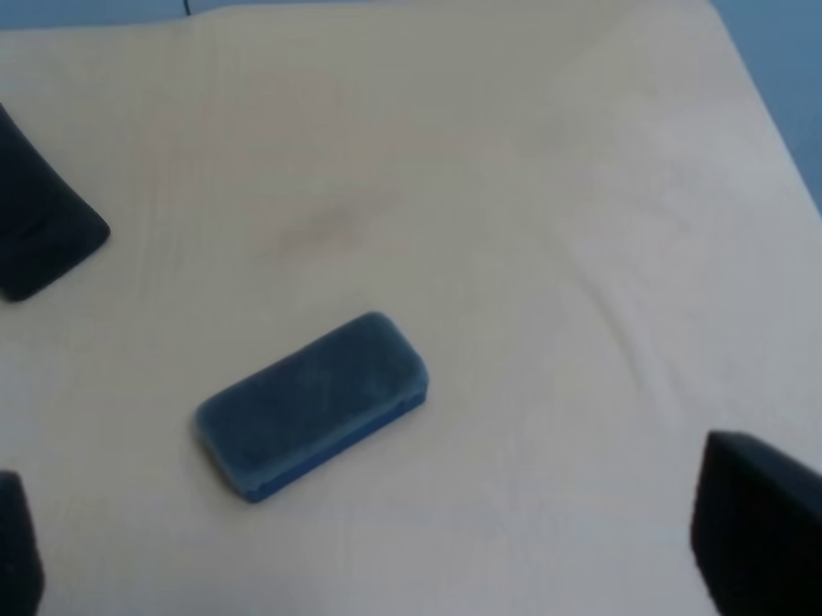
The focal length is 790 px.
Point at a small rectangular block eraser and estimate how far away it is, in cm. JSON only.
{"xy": [312, 401], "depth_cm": 38.5}
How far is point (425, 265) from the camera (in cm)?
46.2
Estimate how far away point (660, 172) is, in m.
0.510
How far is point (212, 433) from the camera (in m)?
0.373
